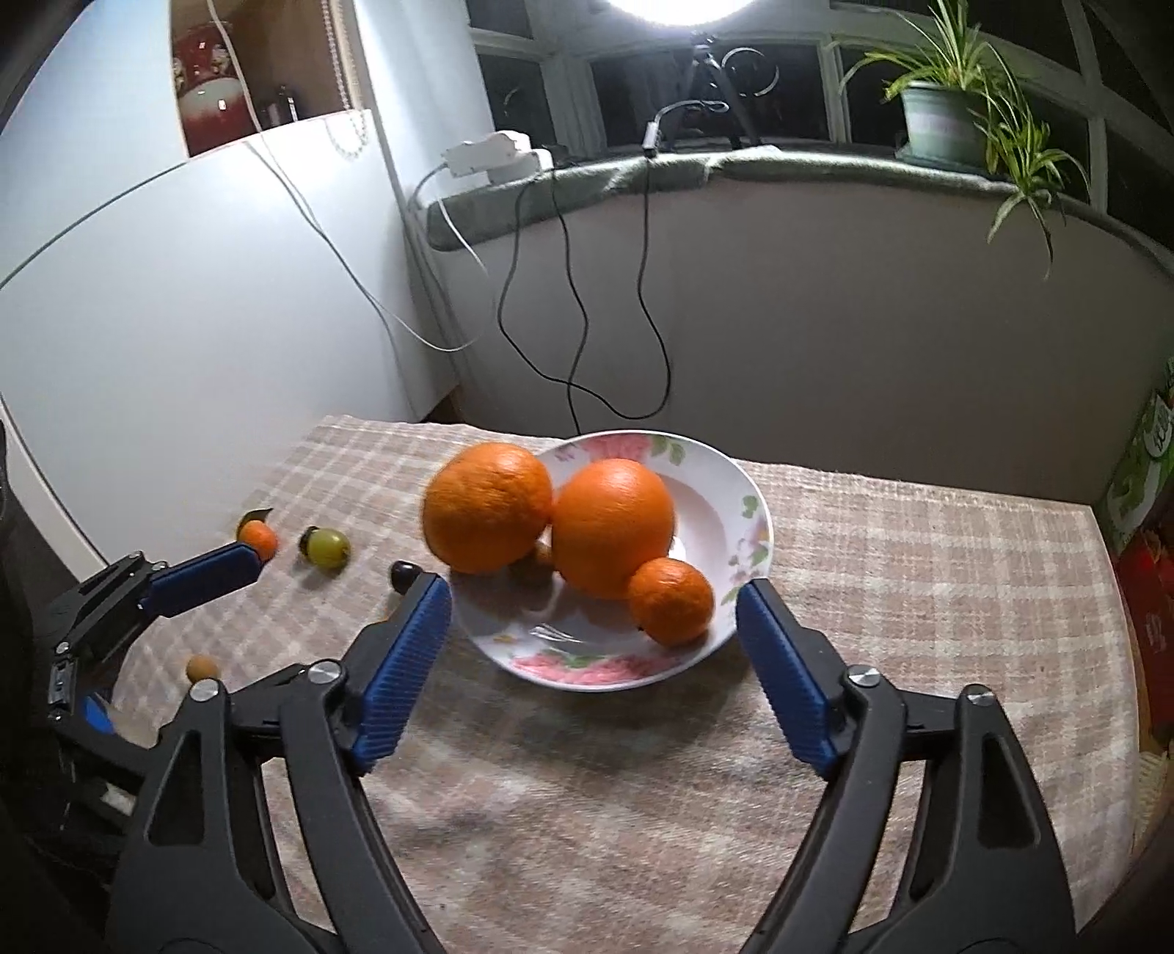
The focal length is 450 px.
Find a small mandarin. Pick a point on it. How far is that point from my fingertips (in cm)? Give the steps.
Where the fingertips would meet: at (593, 588), depth ≈ 12.9 cm
Small mandarin: at (670, 600), depth ≈ 17.6 cm
Forward = object depth - fingertip depth = 17.6 - 12.9 = 4.7 cm
Right of the fingertips ≈ 3.2 cm
Down from the fingertips ≈ 1.9 cm
Distance = √(forward² + right² + down²) = √(4.7² + 3.2² + 1.9²) = 6.0 cm
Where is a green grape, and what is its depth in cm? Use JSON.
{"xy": [327, 546], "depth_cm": 29.3}
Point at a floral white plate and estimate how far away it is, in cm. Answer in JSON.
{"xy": [587, 673], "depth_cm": 18.6}
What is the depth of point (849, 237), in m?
0.39
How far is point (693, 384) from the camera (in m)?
0.60
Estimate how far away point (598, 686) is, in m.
0.17
